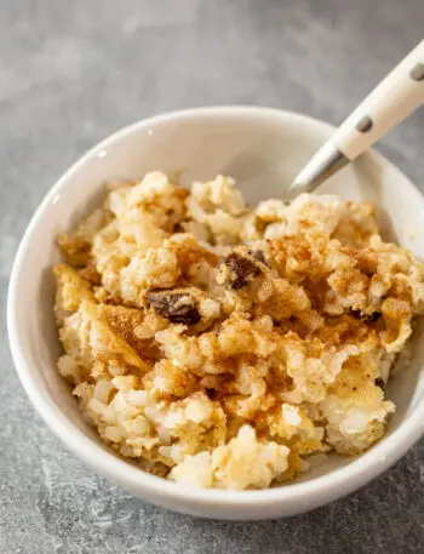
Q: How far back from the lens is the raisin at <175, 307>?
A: 32.5cm
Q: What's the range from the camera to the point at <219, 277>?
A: 33.0cm
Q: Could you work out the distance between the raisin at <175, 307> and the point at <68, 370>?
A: 3.6cm
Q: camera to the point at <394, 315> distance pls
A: 33.0cm
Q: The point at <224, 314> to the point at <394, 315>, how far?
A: 4.5cm
